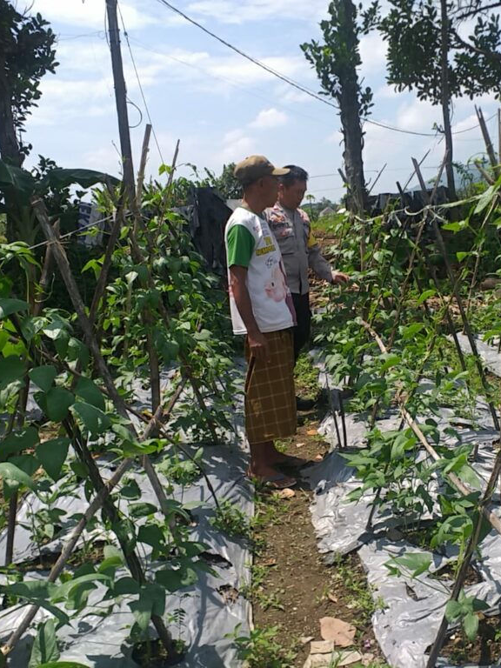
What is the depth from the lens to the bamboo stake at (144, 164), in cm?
297.3
